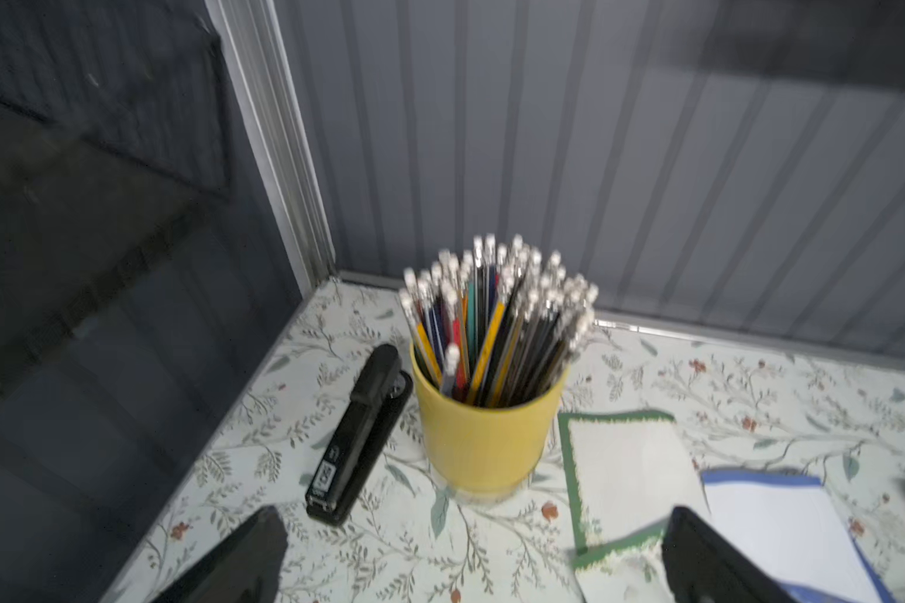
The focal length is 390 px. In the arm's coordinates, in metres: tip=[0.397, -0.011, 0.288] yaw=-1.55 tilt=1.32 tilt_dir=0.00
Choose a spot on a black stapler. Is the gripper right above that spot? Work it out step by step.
Black stapler: pixel (357, 435)
Where the gripper would land: below the image
Gap right in the image ≈ -0.087 m
Gap up in the image ≈ 0.152 m
Image right, in the arm's axes = (cos(yaw), sin(yaw)) = (cos(-1.55), sin(-1.55)) = (0.021, -1.000)
Image up, in the arm's axes = (-sin(yaw), cos(yaw)) = (1.000, 0.021)
Move = gap right * image right + gap up * image up = -0.087 * (0.021, -1.000) + 0.152 * (1.000, 0.021) = (0.150, 0.090) m
Goal = tip + move = (0.397, -0.011) + (0.150, 0.090) = (0.547, 0.079) m
Distance to move = sqrt(0.150^2 + 0.090^2) = 0.175 m
Lined up (within 0.02 m)? 0.175 >= 0.02, so no
